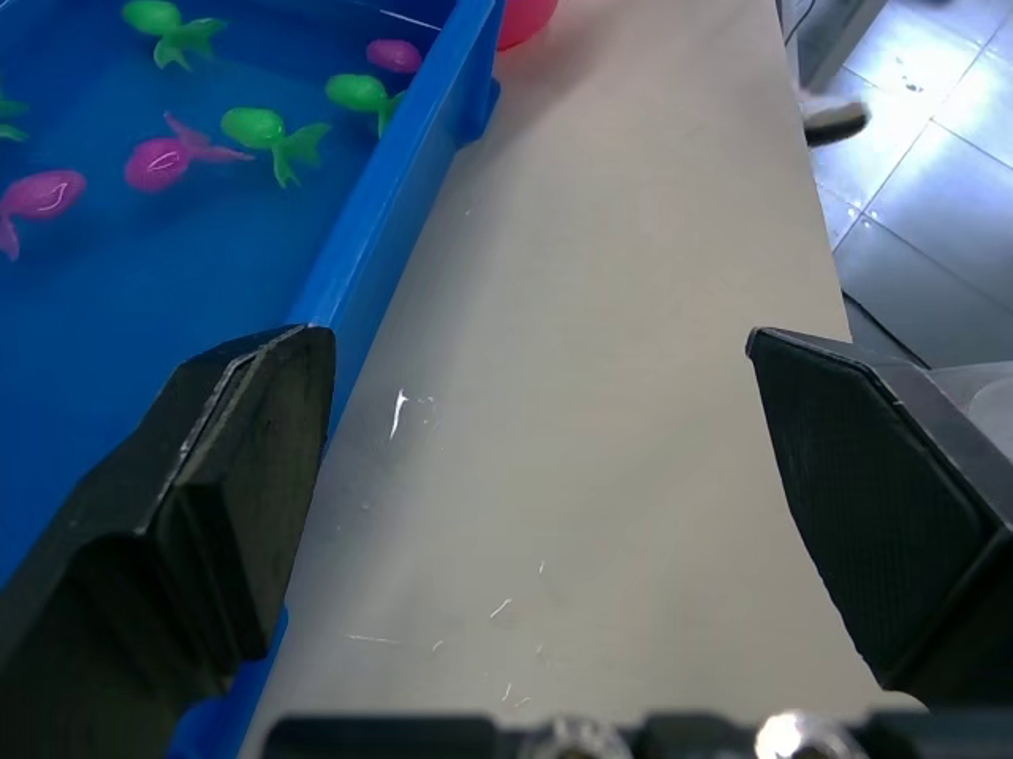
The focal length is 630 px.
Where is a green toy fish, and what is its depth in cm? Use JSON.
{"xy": [360, 94], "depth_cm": 24.5}
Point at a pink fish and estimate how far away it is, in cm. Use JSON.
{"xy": [155, 165], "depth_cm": 22.8}
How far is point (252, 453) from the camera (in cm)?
6.4
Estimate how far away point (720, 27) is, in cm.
40.0
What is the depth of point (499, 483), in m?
0.221
